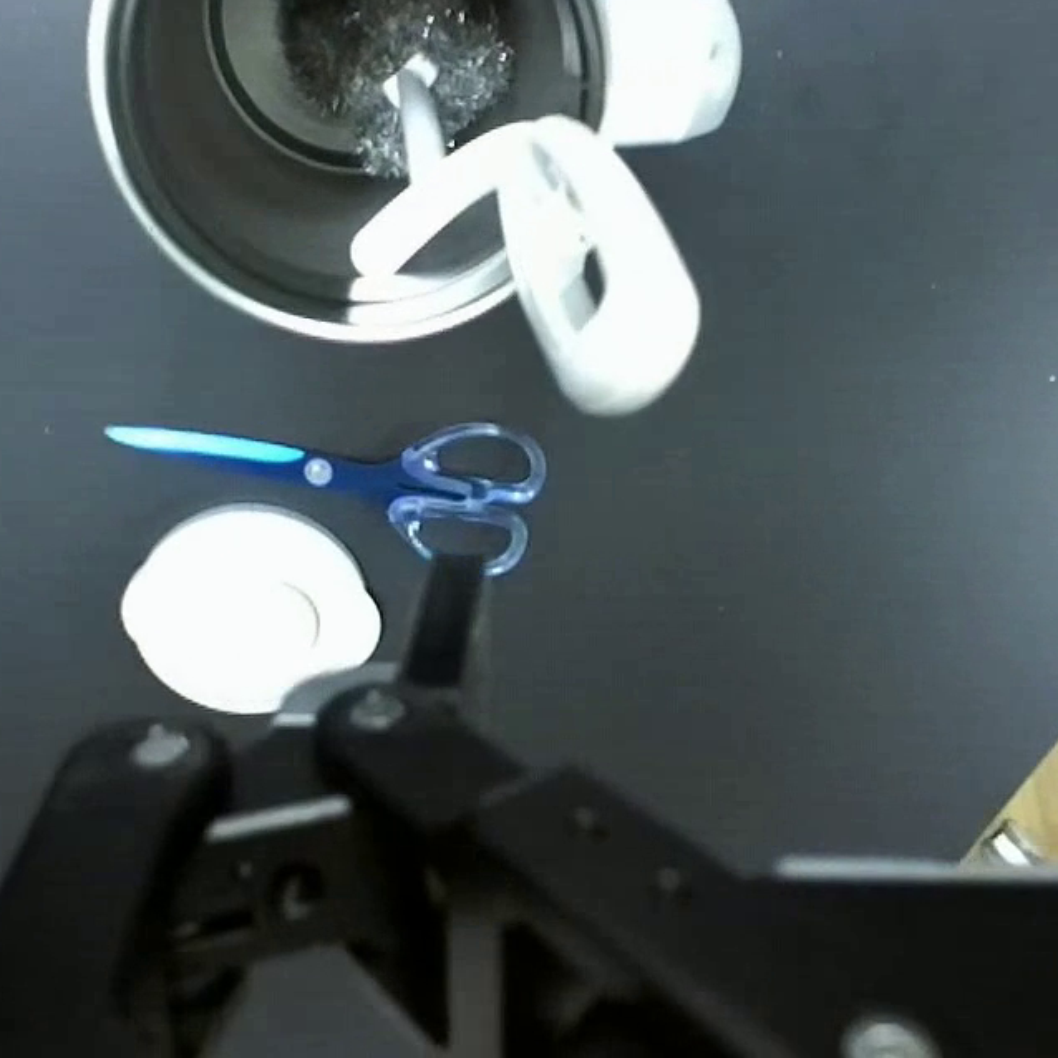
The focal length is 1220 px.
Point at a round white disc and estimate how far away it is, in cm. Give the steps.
Position in the image: (242, 619)
Edge pixels: (143, 661), (351, 551)
Size in the image = √((351 - 143)² + (661 - 551)²) = 235 px
Physical size ≈ 9.1 cm
Distance = focal length × physical size / size in the image = 1220 × 9.1 / 235 = 47.2 cm
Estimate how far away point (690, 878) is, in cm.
8.7
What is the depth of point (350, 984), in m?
0.562
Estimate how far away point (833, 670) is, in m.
0.549
